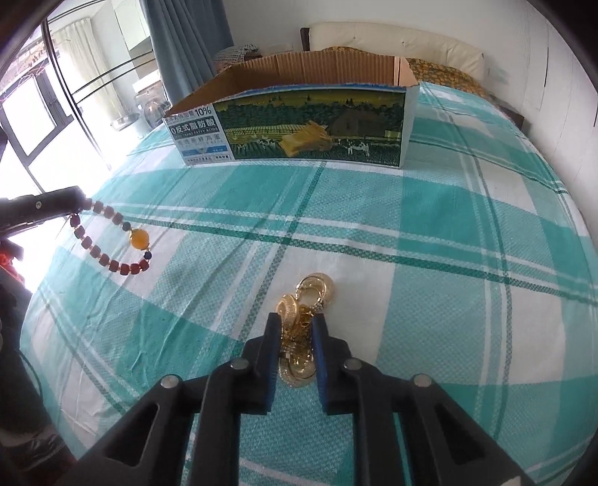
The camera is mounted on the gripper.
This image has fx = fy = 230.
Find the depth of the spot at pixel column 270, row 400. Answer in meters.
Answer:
0.067 m
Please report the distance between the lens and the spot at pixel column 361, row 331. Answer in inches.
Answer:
4.9 in
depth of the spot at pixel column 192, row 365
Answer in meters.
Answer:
0.126 m
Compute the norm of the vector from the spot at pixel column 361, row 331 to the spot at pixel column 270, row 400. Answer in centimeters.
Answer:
7.4 cm
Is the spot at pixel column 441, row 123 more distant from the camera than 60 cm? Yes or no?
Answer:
No
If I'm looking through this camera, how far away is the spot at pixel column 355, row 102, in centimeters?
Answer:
15.4 cm
